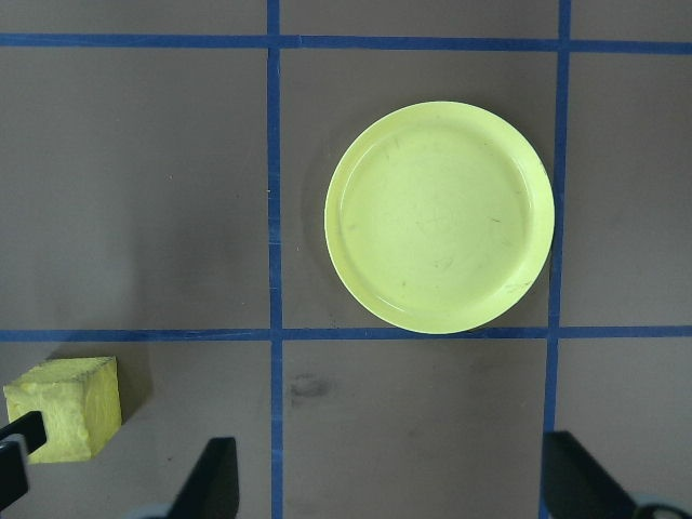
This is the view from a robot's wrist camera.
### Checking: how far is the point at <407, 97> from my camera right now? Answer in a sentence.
Looking through the camera, the point at <407, 97> is about 408mm away.

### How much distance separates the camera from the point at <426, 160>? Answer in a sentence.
As far as I can tell, the point at <426, 160> is 410mm from the camera.

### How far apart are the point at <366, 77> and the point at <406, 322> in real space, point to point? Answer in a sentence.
A string stretched from the point at <366, 77> to the point at <406, 322> would measure 203mm.

